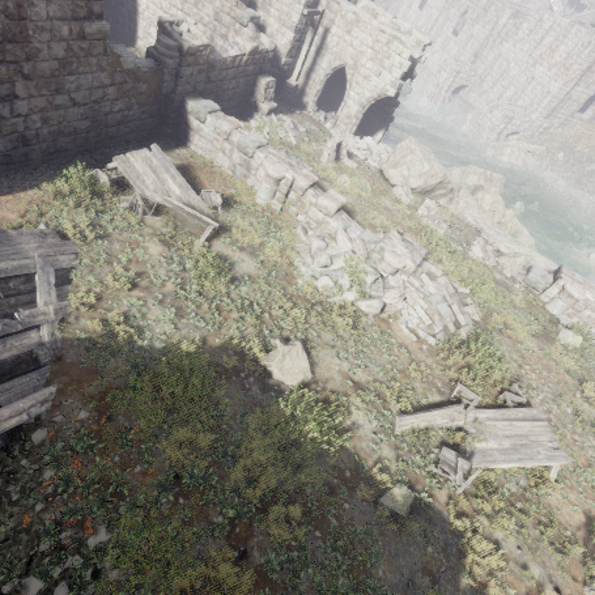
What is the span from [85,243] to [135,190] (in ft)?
9.29

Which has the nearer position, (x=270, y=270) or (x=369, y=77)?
(x=270, y=270)

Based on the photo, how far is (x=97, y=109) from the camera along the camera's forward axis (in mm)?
11951

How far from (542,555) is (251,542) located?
5699 millimetres

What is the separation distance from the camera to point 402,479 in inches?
348

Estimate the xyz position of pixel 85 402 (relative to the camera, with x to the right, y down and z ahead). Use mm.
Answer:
(-3891, 1882, 7599)

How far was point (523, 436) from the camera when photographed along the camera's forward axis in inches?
393

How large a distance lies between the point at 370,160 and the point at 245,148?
8.52 m

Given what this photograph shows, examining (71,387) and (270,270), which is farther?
(270,270)

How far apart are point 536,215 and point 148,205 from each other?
2720 centimetres

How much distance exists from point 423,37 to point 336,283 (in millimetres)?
16262

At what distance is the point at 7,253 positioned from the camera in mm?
8309

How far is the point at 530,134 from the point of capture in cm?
3928

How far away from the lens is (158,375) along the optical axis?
8465mm

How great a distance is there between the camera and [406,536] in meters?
8.09

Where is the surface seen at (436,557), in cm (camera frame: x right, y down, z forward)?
(240, 453, 802)

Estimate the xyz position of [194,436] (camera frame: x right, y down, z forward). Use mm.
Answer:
(-1908, 2485, 7767)

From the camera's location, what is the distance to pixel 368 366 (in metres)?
10.6

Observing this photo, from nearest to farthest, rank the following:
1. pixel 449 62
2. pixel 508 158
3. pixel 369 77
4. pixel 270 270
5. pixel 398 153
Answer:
pixel 270 270
pixel 398 153
pixel 369 77
pixel 508 158
pixel 449 62

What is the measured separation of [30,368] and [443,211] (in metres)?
15.8

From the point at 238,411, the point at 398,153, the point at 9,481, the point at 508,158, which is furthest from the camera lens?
the point at 508,158

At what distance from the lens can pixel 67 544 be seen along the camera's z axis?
6.18 metres
